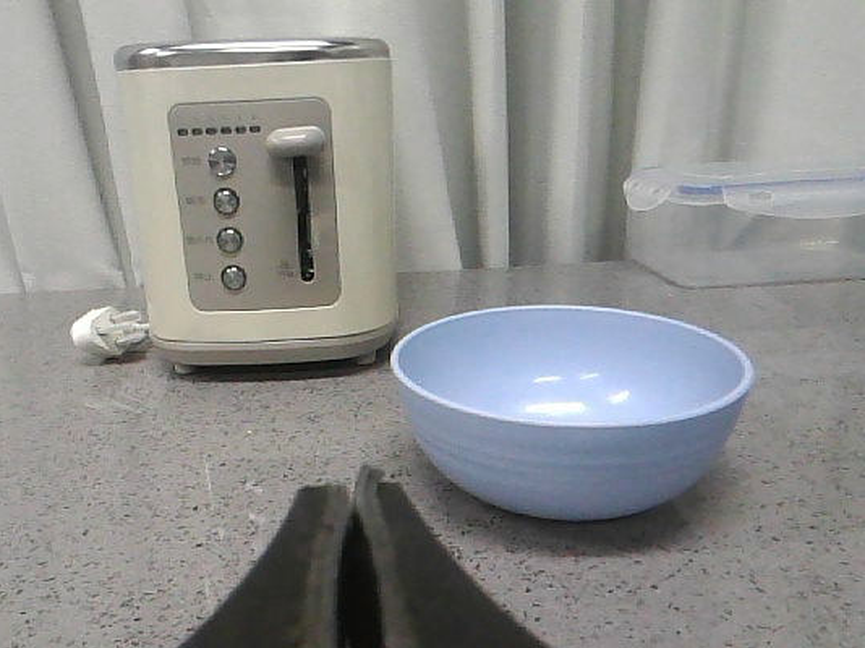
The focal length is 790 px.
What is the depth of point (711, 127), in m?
0.694
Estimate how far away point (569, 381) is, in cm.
37.0
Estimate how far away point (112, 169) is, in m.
0.661
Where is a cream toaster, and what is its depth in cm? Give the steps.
Position in the image: (258, 195)
Opposite edges: (252, 42), (263, 363)
Size in pixels = sqrt((263 - 252)^2 + (363 - 42)^2) = 321 px
Real size ≈ 16.8 cm
Distance from the camera = focal length * real size / size in pixels = 790 * 16.8 / 321 = 41.3 cm
